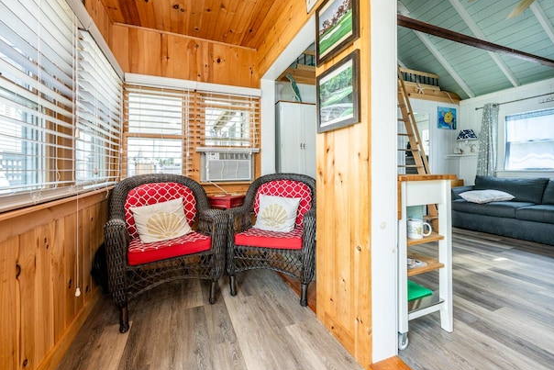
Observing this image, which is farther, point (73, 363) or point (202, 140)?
point (202, 140)

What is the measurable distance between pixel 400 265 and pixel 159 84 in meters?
2.71

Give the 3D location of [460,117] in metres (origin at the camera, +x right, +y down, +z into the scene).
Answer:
(4.06, -1.48, 5.57)

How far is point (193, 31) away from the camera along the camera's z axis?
272 centimetres

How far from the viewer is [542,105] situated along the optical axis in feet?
14.1

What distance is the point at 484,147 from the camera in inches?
193

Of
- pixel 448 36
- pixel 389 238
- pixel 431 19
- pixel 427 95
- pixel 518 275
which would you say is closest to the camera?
pixel 389 238

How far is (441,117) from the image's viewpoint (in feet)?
17.8

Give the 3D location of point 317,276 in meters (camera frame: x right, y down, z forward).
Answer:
(0.28, 0.64, 1.74)

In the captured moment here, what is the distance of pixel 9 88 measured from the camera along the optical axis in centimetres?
98

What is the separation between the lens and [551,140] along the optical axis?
4207 millimetres

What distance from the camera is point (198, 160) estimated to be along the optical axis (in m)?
2.84

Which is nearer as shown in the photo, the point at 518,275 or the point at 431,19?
the point at 518,275

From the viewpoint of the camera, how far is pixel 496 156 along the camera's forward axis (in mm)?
4879

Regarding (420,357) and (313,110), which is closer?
(420,357)

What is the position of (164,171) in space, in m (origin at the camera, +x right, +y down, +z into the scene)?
(-1.21, -0.15, 2.72)

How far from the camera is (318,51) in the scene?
165cm

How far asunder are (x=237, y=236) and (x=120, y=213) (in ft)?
3.08

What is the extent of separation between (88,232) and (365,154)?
75.8 inches

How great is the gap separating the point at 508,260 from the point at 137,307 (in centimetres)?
367

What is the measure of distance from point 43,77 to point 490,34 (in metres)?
5.61

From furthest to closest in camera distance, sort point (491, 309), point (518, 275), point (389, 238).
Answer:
point (518, 275) → point (491, 309) → point (389, 238)

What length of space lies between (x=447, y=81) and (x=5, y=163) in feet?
22.0
